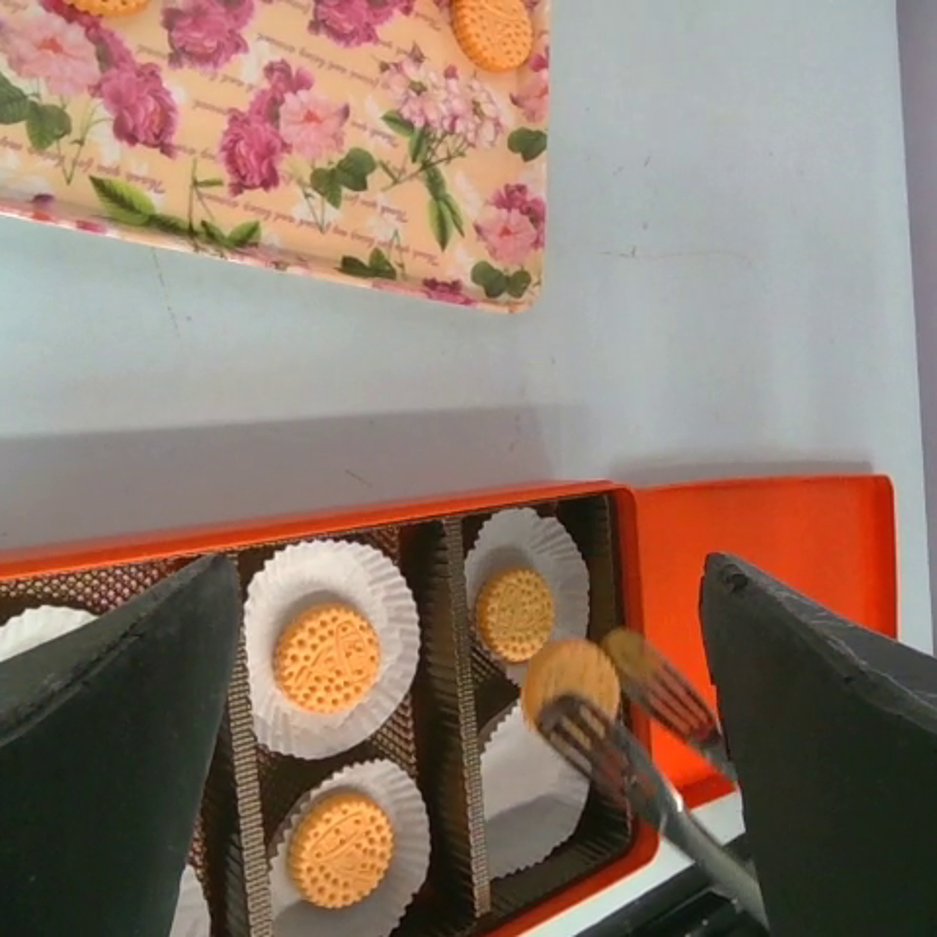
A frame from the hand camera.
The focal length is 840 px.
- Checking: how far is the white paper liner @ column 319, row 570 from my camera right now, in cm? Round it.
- about 36 cm
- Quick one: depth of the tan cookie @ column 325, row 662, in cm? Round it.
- about 37 cm
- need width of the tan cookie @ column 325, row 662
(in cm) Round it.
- about 5 cm
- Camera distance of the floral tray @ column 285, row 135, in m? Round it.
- about 0.37 m
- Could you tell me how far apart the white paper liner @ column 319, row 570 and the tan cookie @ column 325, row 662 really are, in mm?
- about 41 mm
